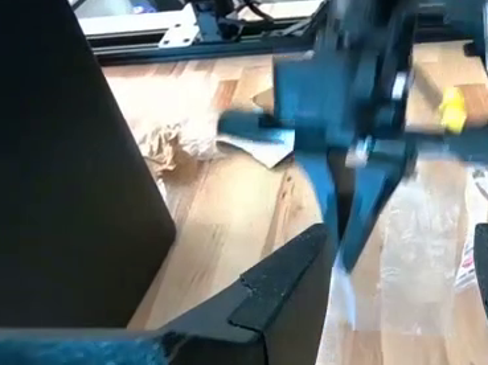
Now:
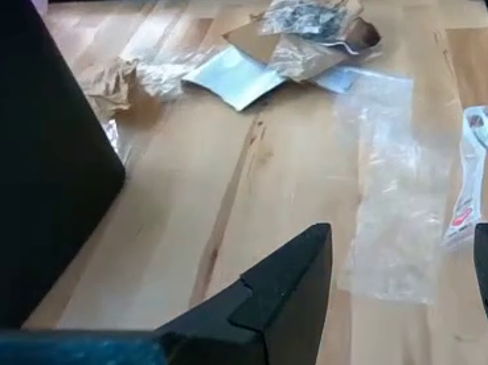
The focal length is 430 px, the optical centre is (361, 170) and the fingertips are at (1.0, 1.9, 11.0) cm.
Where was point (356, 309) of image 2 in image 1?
[385, 344]
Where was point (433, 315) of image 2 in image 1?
[450, 346]
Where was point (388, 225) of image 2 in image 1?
[407, 268]
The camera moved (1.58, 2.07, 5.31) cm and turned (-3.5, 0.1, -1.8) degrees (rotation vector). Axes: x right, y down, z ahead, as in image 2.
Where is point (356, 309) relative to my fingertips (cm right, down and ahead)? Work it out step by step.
Same point in image 1: (385, 344)
Lens distortion: small
With the camera's turn undone = (385, 344) rotated by (3.5, -0.1, 1.8) degrees = (379, 315)
Shift in x = 379 − 356 = 23 px
Pixels from centre = 379 − 361 = 18 px
Depth = (focal length × move right − pixels from centre × move ahead) ÷ shift = (430 × 1.58 − 18 × 5.31) ÷ 23 = (679.4 − 95.58) ÷ 23 = 583.82 ÷ 23 = 25.4 cm
Right of the camera = (x − centre x) × depth ÷ focal length = (356 − 361) × 25.4 ÷ 430 = -0.3 cm
Down from the camera = (y − centre y) × depth ÷ focal length = (309 − 170) × 25.4 ÷ 430 = 8.2 cm
Offset = (right, down, depth) − fingertips = (-0.3, 8.2, 25.4) − (1.0, 1.9, 11.0) = (-1.3, 6.3, 14.4) cm
Between the fingers? no
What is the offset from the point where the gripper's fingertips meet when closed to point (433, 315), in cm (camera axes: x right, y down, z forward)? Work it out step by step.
Same point in image 1: (450, 346)
Lens distortion: small
With the camera's turn undone = (450, 346) rotated by (3.5, -0.1, 1.8) degrees = (442, 319)
Shift in x = 442 − 433 = 9 px, too small to triangulate
Depth by eye ≈ 24.5 cm
Right of the camera = (x − centre x) × depth ÷ focal length = (433 − 361) × 24.5 ÷ 430 = 4.1 cm
Down from the camera = (y − centre y) × depth ÷ focal length = (315 − 170) × 24.5 ÷ 430 = 8.3 cm
Offset = (right, down, depth) − fingertips = (4.1, 8.3, 24.5) − (1.0, 1.9, 11.0) = (3.1, 6.4, 13.5) cm
Between the fingers? no
